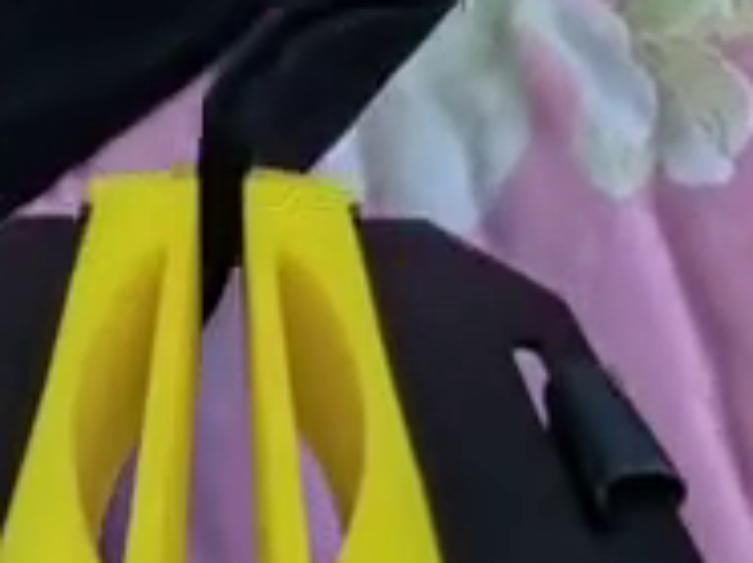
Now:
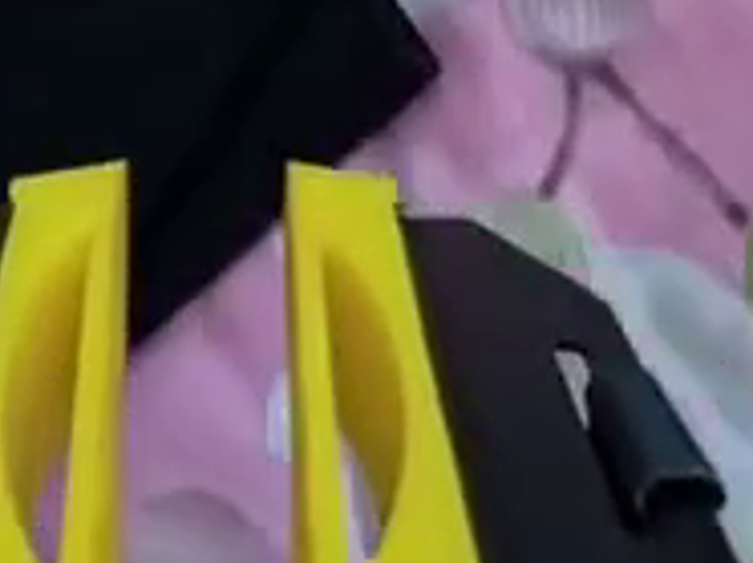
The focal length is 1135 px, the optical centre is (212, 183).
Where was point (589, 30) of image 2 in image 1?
out of view
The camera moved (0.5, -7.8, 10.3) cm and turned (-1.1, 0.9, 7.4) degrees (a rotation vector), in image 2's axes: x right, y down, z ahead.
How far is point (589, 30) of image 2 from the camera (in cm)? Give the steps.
In image 1: out of view, so can't triangulate
Depth ≈ 19.5 cm
